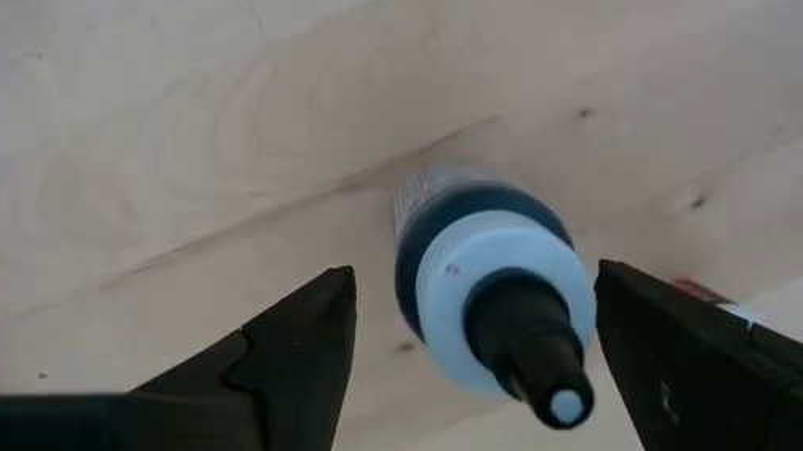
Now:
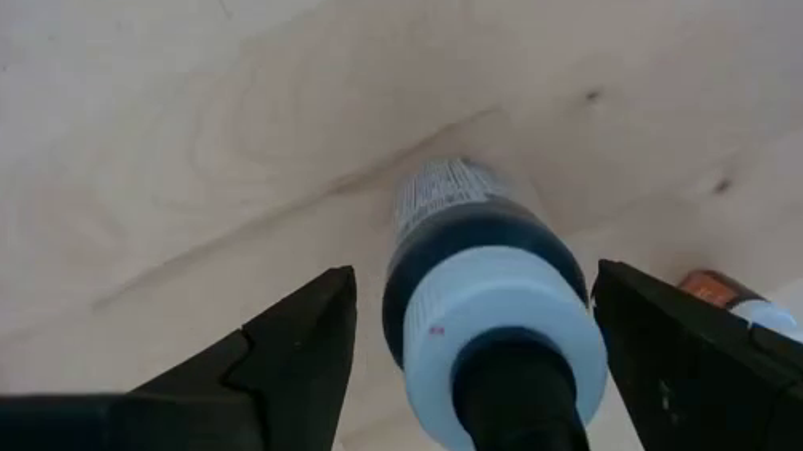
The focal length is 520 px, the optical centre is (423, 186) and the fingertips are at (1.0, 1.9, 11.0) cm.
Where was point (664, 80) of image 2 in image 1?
[650, 102]
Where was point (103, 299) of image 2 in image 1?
[108, 283]
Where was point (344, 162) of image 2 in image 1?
[351, 161]
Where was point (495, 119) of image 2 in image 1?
[495, 128]
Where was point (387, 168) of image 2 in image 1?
[390, 170]
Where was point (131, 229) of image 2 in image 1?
[143, 216]
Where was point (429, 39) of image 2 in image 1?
[438, 52]
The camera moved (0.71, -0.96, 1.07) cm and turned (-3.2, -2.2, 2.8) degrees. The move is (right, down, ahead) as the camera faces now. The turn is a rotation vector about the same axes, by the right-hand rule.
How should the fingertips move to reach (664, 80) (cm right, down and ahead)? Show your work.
In image 1: (650, 102)
Lens distortion: small
With the camera's turn undone = (650, 102) rotated by (3.2, 2.2, -2.8) degrees = (672, 58)
Disparity in y = 58 - 80 = -22 px
Pixels from centre = 58 - 186 = -128 px
Depth = (focal length * move down - pixels from centre * move ahead) / disparity = (520 * (-0.96) - (-128) * 1.07) / (-22) = (-499.2 - (-136.96)) / (-22) = -362.24 / (-22) = 16.5 cm
Right of the camera = (x - centre x) * depth / focal length = (664 - 423) * 16.5 / 520 = 7.6 cm
Down from the camera = (y - centre y) * depth / focal length = (80 - 186) * 16.5 / 520 = -3.4 cm
Offset = (right, down, depth) - fingertips = (7.6, -3.4, 16.5) - (1.0, 1.9, 11.0) = (6.6, -5.3, 5.5) cm
Between the fingers? no
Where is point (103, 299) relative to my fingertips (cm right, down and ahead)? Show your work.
In image 1: (108, 283)
Lens distortion: small
With the camera's turn undone = (108, 283) rotated by (3.2, 2.2, -2.8) degrees = (142, 266)
Disparity in x = 142 - 103 = 39 px
Pixels from centre = 142 - 423 = -281 px
Depth = (focal length * move right - pixels from centre * move ahead) / disparity = (520 * 0.71 - (-281) * 1.07) / 39 = (369.2 - (-300.67)) / 39 = 669.87 / 39 = 17.2 cm
Right of the camera = (x - centre x) * depth / focal length = (103 - 423) * 17.2 / 520 = -10.6 cm
Down from the camera = (y - centre y) * depth / focal length = (299 - 186) * 17.2 / 520 = 3.7 cm
Offset = (right, down, depth) - fingertips = (-10.6, 3.7, 17.2) - (1.0, 1.9, 11.0) = (-11.6, 1.8, 6.2) cm
Between the fingers? no
